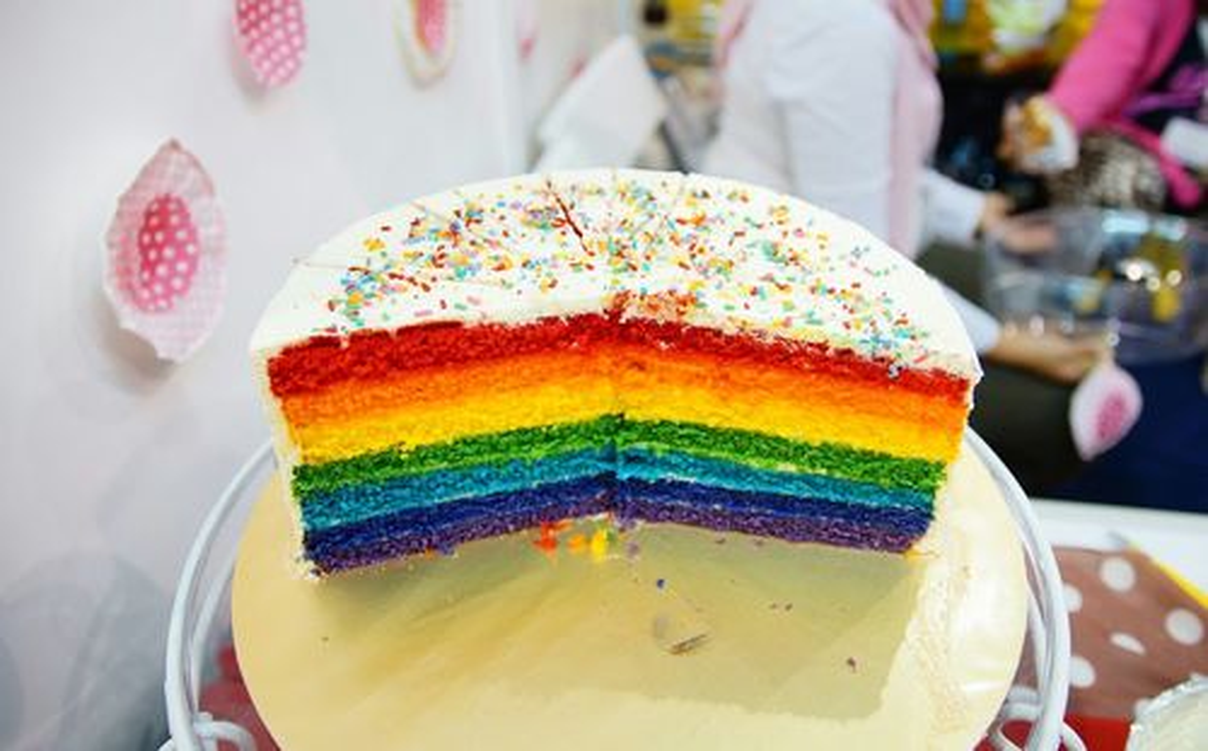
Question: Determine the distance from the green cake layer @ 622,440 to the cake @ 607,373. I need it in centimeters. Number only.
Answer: 2.8

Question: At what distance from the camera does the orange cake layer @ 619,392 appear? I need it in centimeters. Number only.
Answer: 50.4

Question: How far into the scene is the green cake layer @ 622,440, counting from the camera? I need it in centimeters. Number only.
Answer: 51.4

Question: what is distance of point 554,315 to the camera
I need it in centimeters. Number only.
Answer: 48.1

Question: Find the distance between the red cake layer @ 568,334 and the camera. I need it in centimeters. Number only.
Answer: 48.7

